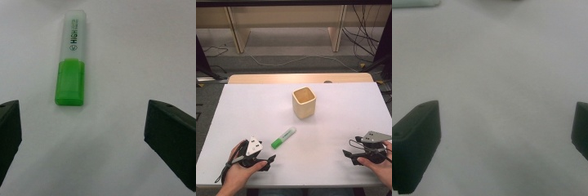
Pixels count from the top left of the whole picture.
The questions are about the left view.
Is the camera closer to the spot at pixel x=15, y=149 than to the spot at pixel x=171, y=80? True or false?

true

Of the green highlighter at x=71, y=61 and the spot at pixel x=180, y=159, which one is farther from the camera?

green highlighter at x=71, y=61

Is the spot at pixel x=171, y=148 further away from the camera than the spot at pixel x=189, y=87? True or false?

false

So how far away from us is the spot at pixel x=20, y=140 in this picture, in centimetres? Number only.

9.1

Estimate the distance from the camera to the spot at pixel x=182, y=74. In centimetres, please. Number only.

18.7

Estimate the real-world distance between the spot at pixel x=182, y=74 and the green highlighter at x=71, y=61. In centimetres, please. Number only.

10.8

